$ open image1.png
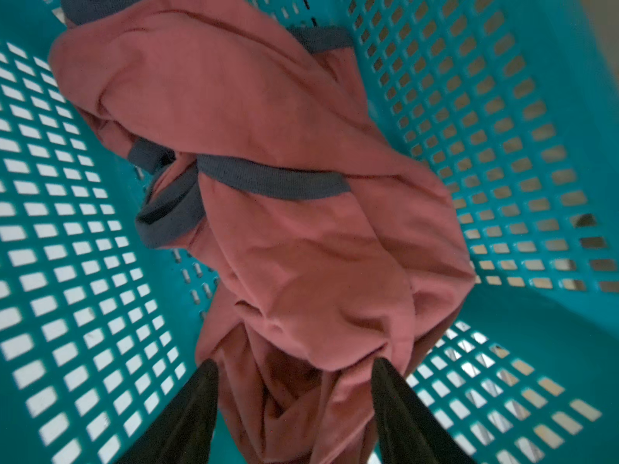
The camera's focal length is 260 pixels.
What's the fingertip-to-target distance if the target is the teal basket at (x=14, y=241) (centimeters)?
12.8cm.
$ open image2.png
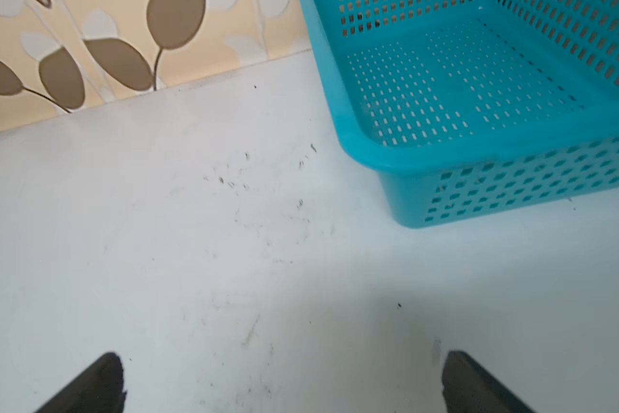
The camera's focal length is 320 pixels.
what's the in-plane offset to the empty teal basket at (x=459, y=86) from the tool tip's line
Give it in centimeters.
18.4cm right and 2.6cm up.
